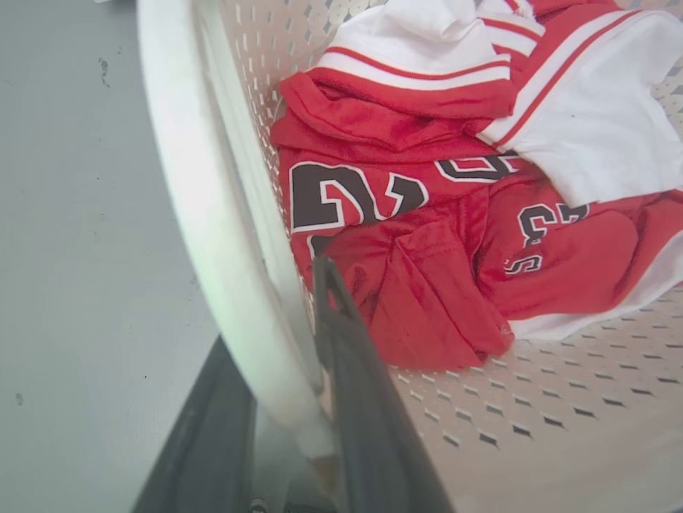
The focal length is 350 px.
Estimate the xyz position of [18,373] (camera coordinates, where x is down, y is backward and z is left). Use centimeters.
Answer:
(9.4, -24.9, 25.6)

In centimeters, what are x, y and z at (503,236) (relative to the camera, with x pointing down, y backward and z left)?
(-1.2, -21.4, -9.3)

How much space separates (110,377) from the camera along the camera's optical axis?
254 mm

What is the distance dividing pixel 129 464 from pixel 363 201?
0.262 m

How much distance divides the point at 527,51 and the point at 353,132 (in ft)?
0.362

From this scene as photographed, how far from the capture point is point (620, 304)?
21.0cm

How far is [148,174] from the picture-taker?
0.270 meters

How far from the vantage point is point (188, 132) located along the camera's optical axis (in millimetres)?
56

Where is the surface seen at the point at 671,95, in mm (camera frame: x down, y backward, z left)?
(-102, -230, -209)

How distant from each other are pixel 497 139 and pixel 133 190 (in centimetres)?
26.7

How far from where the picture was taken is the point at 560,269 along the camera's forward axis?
0.679 feet

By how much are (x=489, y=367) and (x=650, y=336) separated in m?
0.081

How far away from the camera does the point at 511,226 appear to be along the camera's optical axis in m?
0.212

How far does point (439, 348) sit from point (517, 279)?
2.37 inches

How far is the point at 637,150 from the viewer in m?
0.213

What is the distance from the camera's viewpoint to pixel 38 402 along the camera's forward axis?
0.248m

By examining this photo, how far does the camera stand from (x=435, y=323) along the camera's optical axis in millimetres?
210

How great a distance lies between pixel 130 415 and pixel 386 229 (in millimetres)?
236
